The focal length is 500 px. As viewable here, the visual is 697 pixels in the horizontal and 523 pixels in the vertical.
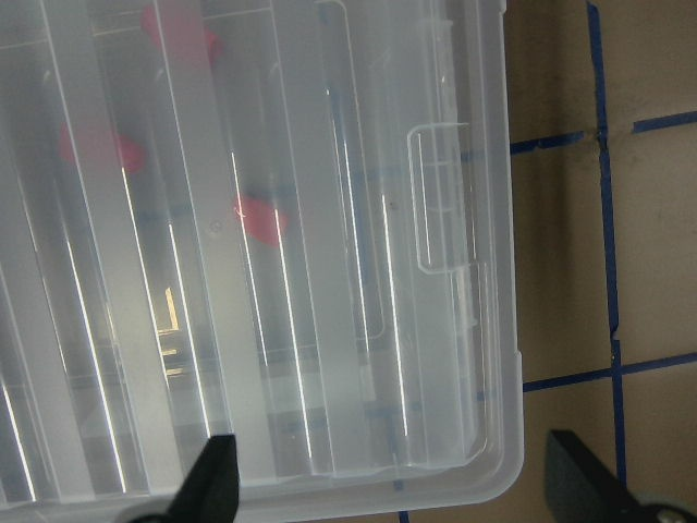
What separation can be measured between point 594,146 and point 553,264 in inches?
4.55

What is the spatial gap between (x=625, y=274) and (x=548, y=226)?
0.310ft

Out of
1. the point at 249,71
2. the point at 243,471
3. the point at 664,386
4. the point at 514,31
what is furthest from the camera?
the point at 664,386

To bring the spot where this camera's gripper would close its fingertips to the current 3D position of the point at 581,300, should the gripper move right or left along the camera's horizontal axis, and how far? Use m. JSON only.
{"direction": "right", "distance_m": 0.213}

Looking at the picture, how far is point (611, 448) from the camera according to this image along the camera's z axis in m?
0.534

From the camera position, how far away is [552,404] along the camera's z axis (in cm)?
52.2

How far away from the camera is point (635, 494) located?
548 millimetres

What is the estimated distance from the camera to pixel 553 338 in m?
0.506

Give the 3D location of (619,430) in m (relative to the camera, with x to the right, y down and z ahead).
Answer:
(0.279, 0.183, 0.530)

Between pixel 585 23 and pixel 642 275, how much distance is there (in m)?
0.244

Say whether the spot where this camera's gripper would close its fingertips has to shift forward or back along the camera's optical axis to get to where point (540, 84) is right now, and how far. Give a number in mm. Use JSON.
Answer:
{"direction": "forward", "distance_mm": 295}

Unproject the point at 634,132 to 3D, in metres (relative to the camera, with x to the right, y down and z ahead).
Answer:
(0.259, -0.117, 0.466)

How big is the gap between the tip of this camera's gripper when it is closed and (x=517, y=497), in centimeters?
46.2

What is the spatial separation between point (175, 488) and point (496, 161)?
0.321m

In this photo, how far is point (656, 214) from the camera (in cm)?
48.3

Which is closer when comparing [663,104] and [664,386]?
[663,104]

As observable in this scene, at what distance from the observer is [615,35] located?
448 millimetres

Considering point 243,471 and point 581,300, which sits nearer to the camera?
point 243,471

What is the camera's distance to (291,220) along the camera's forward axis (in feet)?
1.177

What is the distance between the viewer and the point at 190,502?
0.362 ft

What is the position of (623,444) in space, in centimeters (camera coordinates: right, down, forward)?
(28.6, 19.8, 53.4)

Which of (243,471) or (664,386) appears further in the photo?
(664,386)

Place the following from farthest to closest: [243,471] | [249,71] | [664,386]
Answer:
[664,386]
[243,471]
[249,71]

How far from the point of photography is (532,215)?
47.9 cm

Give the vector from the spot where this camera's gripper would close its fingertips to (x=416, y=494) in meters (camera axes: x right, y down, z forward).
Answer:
(0.030, 0.096, 0.174)

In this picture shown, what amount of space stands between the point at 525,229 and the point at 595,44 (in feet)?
0.574

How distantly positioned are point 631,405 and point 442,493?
302 millimetres
